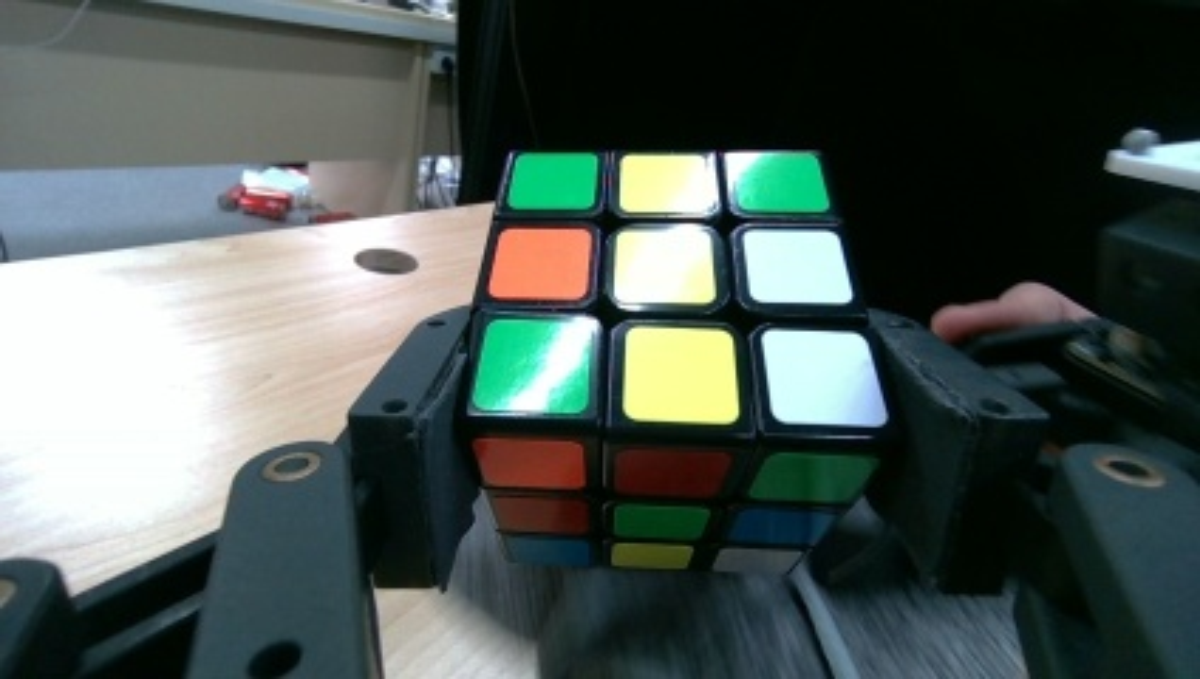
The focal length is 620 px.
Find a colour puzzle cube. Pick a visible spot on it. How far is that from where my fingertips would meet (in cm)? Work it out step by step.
Where the fingertips would meet: at (654, 350), depth: about 11.2 cm
Colour puzzle cube: at (677, 425), depth: about 8.4 cm
Forward = object depth - fingertip depth = 8.4 - 11.2 = -2.8 cm
Right of the fingertips: about 0.1 cm
Down from the fingertips: about 1.0 cm
Straight-line distance = sqrt(forward^2 + right^2 + down^2) = sqrt((-2.8)^2 + 0.1^2 + 1.0^2) = 3.0 cm
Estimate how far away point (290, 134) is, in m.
1.57
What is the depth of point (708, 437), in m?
0.08
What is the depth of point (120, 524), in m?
0.24
